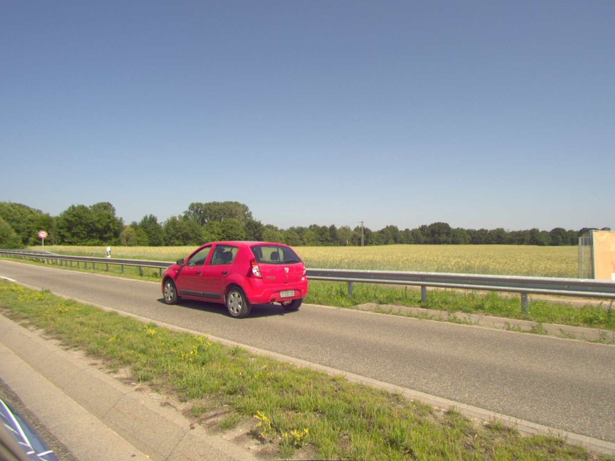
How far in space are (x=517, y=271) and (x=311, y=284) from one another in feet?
38.0

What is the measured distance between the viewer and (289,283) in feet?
22.7

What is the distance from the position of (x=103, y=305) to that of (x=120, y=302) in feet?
1.41

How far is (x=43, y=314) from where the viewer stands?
25.3 ft

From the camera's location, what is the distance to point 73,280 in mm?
19859

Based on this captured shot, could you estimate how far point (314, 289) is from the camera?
23.6ft

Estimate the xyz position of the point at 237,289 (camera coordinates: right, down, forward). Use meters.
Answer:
(-1.33, 1.10, 7.40)

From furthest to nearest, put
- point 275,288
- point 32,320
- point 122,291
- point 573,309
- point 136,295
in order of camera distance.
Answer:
point 122,291 → point 136,295 → point 573,309 → point 32,320 → point 275,288

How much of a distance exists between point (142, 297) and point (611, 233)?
14683 millimetres

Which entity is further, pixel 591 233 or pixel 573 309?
pixel 591 233

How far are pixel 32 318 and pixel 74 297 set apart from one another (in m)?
5.52

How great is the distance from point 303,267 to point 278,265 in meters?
0.52

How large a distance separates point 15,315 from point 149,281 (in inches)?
429

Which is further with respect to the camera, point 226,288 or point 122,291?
point 122,291

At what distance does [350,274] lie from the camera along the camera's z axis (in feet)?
31.2

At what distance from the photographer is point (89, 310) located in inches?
374

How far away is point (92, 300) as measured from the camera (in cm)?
1146

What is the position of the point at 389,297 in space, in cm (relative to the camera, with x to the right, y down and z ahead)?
(226, 180, 1046)

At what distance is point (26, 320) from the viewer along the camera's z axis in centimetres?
726

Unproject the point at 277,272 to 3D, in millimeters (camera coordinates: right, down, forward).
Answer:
(-525, 733, 6847)

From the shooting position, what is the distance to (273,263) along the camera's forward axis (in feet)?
22.9

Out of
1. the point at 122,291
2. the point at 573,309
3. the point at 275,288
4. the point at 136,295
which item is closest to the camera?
the point at 275,288

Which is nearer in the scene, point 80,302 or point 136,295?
point 80,302
